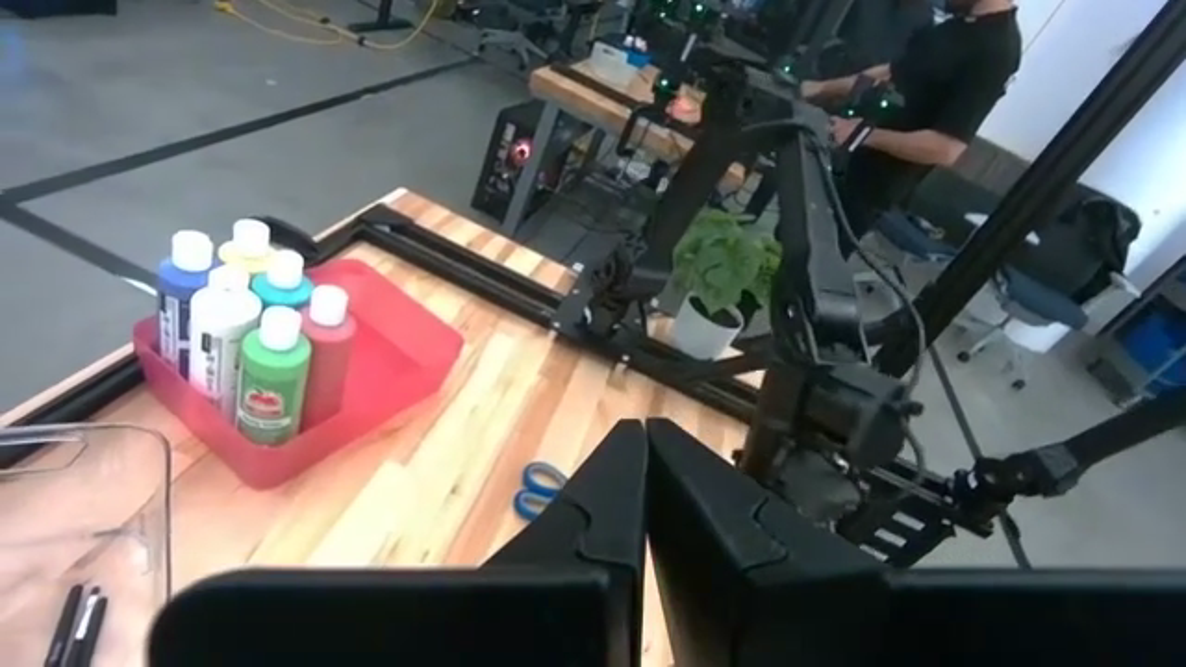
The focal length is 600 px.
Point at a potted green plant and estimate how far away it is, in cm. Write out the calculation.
Position in the image: (727, 256)
Edge pixels: (699, 359), (737, 213)
Size in the image = √((737 − 699)² + (359 − 213)²) = 151 px
Physical size ≈ 22.2 cm
Depth = focal length × physical size / size in the image = 600 × 22.2 / 151 = 88.2 cm
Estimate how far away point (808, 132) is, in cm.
58.2
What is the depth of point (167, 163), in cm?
241.3
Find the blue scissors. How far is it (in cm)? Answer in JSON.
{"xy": [538, 482], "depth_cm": 64.6}
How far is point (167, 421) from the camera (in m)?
0.537
